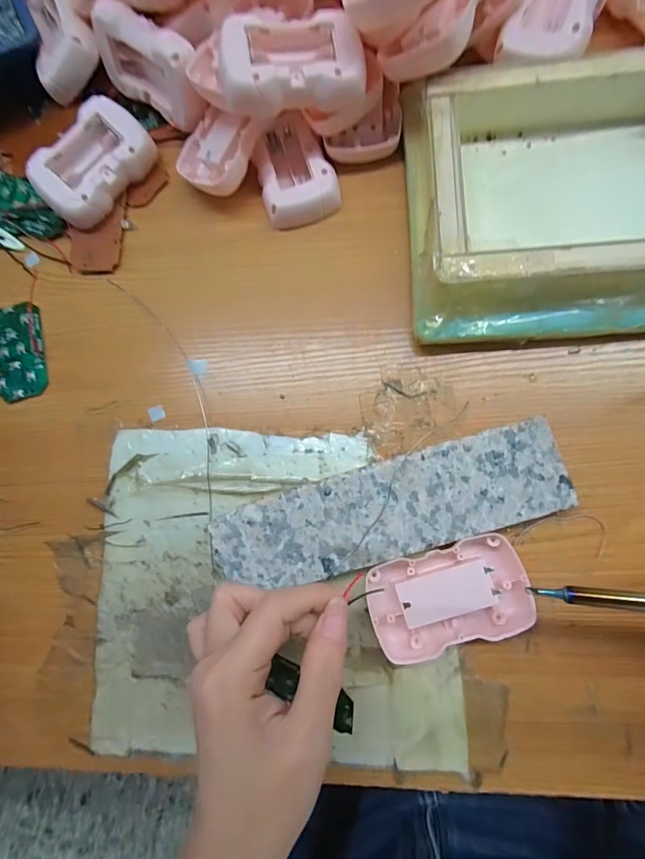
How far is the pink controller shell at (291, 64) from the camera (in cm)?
24.3
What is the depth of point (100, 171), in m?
0.279
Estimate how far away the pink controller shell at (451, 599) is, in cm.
23.4
